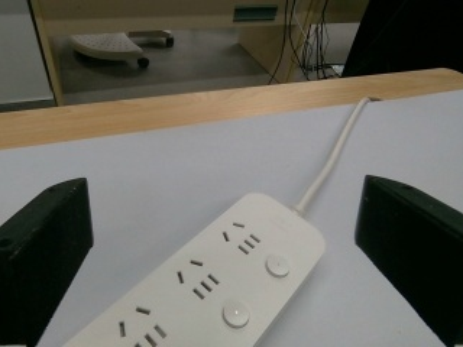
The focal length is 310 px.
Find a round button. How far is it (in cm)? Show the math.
Location: (235, 313)
Opposite edges: (223, 314), (249, 314)
Apparent span = 249 - 223 = 26 px
True span ≈ 1.4 cm
Distance = focal length · true span / apparent span = 310 · 1.4 / 26 = 16.7 cm
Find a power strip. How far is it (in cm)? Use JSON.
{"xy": [209, 300], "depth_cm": 17.6}
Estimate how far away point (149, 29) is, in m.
1.261
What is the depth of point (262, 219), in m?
0.220
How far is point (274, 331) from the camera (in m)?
0.195
